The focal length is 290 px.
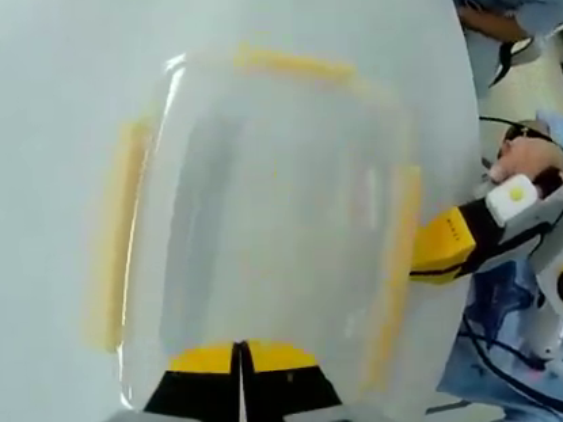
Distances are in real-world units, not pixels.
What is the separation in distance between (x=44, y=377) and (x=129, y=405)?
9.6 centimetres

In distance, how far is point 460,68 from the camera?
233 millimetres

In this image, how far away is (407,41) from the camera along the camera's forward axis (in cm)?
22.4

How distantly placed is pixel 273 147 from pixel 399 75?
0.448 feet

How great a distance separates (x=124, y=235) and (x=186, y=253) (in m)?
0.049

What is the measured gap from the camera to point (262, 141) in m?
0.201

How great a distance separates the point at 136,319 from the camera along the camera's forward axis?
0.605ft

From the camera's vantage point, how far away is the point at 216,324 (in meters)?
0.192

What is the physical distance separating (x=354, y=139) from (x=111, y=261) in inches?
8.09

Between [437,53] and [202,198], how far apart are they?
268 mm

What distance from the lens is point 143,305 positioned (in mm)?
186

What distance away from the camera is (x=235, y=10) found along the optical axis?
0.665ft

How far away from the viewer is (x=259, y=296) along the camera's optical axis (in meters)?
0.197

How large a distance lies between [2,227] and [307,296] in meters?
0.277

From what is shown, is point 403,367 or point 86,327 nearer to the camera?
point 86,327

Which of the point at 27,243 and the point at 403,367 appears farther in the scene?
the point at 403,367

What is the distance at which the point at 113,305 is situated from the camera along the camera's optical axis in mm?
182

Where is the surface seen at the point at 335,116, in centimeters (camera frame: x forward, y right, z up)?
(21.0, 4.3, 7.2)

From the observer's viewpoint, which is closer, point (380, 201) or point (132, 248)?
point (132, 248)

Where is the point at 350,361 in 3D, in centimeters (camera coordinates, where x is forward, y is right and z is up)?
(20.6, 6.0, -12.1)

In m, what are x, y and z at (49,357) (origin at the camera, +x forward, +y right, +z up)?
(0.170, -0.202, -0.137)
